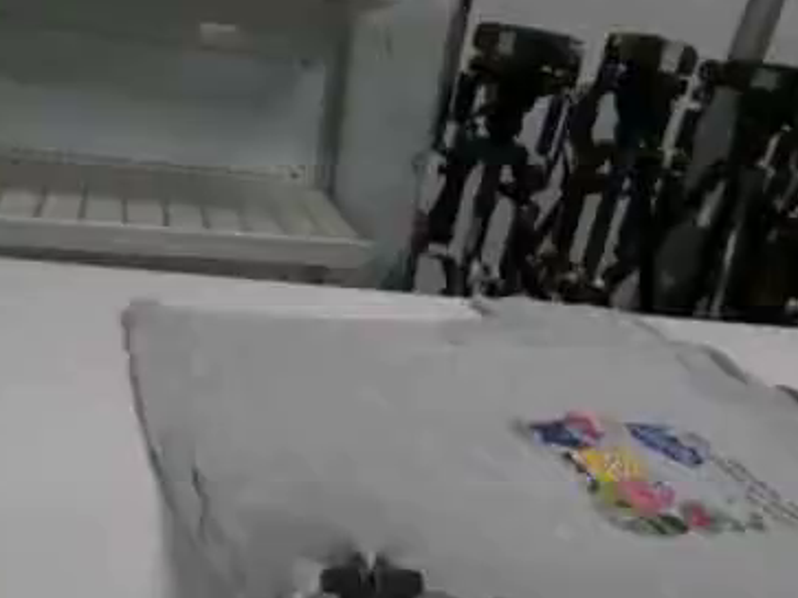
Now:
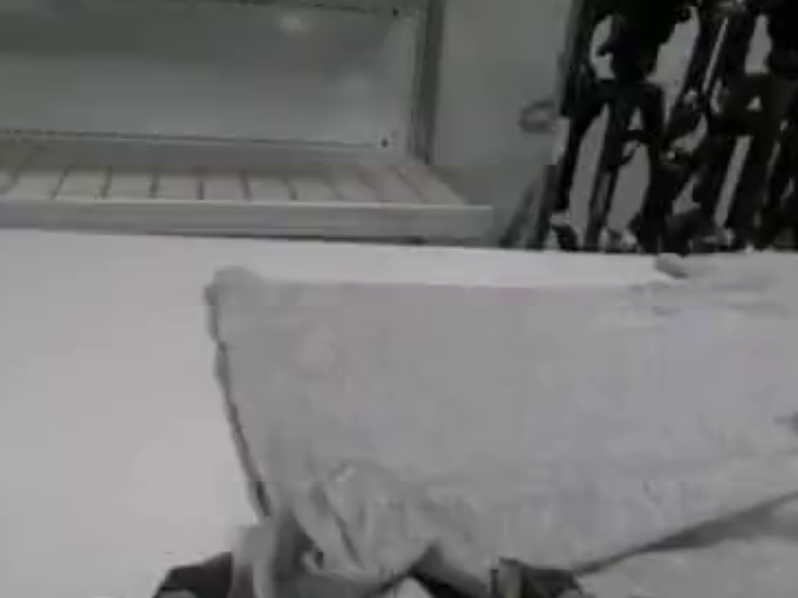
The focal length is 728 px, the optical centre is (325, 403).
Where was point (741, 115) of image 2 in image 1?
[592, 176]
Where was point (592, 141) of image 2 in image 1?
[470, 188]
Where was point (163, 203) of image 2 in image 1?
[90, 225]
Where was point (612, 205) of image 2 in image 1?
[484, 243]
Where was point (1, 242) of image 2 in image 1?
out of view
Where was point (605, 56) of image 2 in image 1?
[481, 117]
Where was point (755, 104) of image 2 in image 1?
[605, 166]
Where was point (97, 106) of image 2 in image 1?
[32, 126]
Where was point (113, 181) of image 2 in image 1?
[45, 200]
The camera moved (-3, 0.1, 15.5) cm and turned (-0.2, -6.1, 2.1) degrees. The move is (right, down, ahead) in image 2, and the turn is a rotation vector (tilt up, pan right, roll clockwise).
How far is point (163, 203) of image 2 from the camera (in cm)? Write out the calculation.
Same point in image 1: (90, 225)
Lens distortion: small
Corrected for the turn = (90, 225) rotated by (0.2, 6.1, -2.1) degrees = (167, 234)
Shift in y = 234 - 203 = 31 px
Pixels from centre = 234 - 403 = -169 px
Depth = (focal length × move down - pixels from centre × move ahead) / shift = (728 × 0.1 - (-169) × 15.5) / 31 = (72.8 - (-2619.5)) / 31 = 2692.3 / 31 = 86.8 cm
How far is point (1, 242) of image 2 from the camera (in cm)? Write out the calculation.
Same point in image 1: out of view, so can't triangulate
Depth by eye ≈ 50.2 cm
